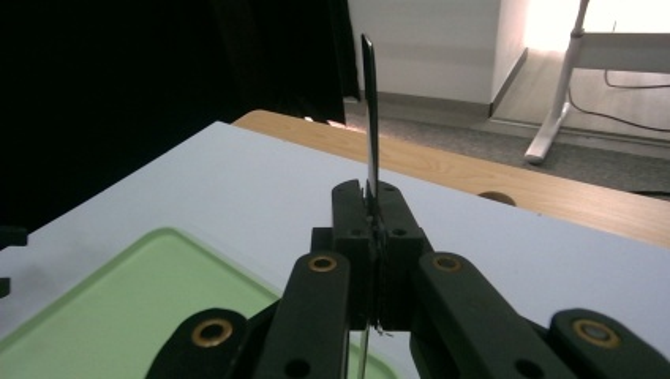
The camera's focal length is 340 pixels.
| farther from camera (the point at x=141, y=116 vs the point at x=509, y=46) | The point at x=509, y=46 |
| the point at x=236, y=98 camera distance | 147.0 centimetres |
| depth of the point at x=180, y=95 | 124.2 centimetres |
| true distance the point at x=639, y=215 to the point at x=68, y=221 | 75.2 centimetres |
